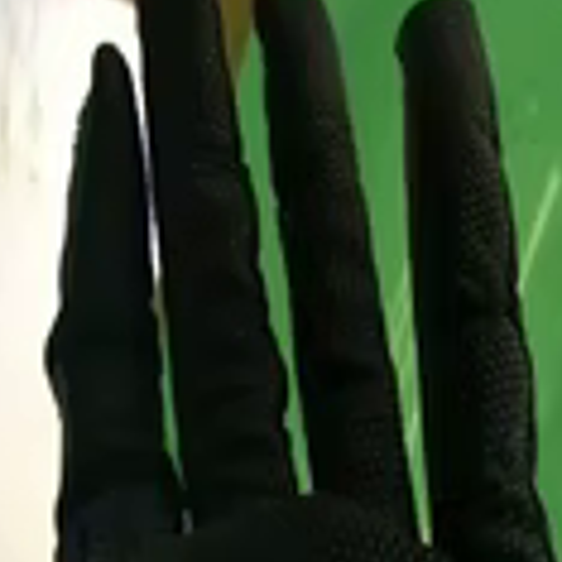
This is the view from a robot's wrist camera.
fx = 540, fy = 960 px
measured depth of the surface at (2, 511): 34.1 centimetres.
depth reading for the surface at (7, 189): 23.1 centimetres.
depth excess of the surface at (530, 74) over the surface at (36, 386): 84.4 centimetres.
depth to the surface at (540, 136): 117.2 centimetres.
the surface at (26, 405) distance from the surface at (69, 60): 13.6 centimetres.
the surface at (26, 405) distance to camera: 32.0 centimetres.
